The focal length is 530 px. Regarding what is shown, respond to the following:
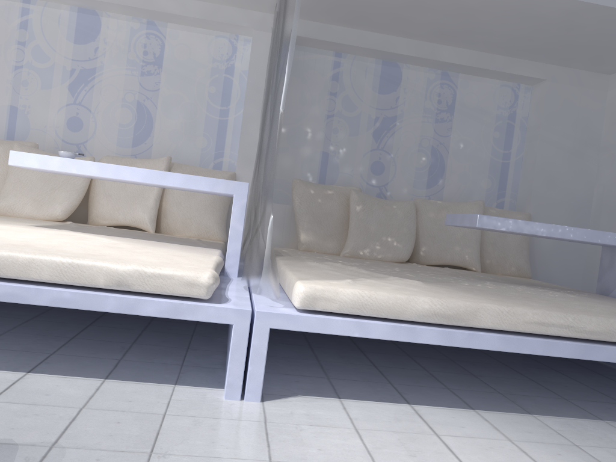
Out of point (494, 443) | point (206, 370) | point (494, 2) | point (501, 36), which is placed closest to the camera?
point (494, 443)

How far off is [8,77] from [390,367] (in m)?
3.22

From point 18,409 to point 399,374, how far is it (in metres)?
1.46

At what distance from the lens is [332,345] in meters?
2.69

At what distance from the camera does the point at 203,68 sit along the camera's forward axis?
3.84 m

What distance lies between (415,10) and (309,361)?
230 cm

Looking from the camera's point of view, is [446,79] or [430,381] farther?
[446,79]

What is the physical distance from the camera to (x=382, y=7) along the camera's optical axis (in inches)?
132

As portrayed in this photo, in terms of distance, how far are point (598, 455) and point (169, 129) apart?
3.22 metres

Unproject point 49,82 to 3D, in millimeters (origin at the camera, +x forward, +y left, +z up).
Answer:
(3710, 1797, 1035)

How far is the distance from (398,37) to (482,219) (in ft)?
5.82

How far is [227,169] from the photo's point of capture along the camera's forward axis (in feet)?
12.8

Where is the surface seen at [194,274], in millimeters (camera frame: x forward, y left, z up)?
(1719, 365, -139)

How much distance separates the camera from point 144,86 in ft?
12.5

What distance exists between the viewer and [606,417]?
207cm

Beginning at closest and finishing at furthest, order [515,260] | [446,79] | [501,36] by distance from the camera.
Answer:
[501,36] → [515,260] → [446,79]

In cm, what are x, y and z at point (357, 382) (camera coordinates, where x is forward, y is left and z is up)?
(210, -20, -60)

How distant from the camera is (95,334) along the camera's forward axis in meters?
2.32

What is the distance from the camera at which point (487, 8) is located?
318 cm

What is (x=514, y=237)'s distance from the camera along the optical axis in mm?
3854

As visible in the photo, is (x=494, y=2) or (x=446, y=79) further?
(x=446, y=79)

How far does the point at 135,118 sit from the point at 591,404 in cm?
326

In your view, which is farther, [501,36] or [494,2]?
[501,36]
